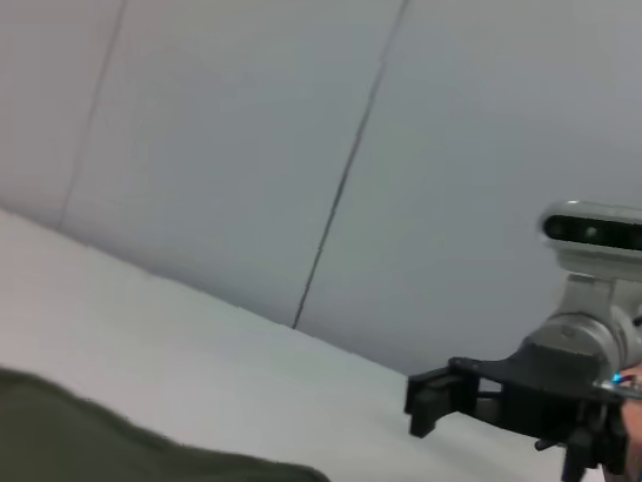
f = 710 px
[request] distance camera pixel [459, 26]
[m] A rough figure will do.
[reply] 0.86 m
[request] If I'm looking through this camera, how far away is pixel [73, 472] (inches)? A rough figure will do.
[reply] 16 in
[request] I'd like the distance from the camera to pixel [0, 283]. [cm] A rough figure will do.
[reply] 71 cm
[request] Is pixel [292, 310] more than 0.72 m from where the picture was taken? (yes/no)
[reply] Yes
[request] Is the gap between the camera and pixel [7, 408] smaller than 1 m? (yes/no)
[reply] Yes
